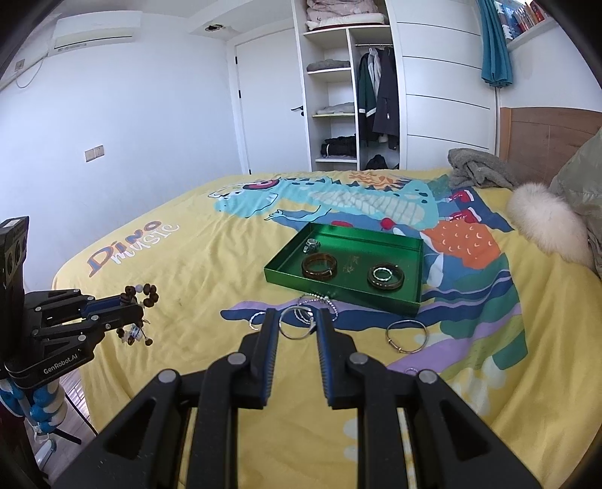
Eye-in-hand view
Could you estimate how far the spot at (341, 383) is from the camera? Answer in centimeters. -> Around 6.9 centimetres.
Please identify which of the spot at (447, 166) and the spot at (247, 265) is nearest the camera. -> That's the spot at (247, 265).
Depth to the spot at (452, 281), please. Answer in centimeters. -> Looks like 37.6 centimetres.
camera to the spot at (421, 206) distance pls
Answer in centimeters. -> 71.7 centimetres from the camera.
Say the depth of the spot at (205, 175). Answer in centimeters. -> The depth is 225.9 centimetres.
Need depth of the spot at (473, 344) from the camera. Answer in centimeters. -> That's 24.6 centimetres.
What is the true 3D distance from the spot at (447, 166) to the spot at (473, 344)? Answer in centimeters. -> Around 150.4 centimetres.
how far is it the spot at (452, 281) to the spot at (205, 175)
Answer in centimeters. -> Straight line: 245.8 centimetres.
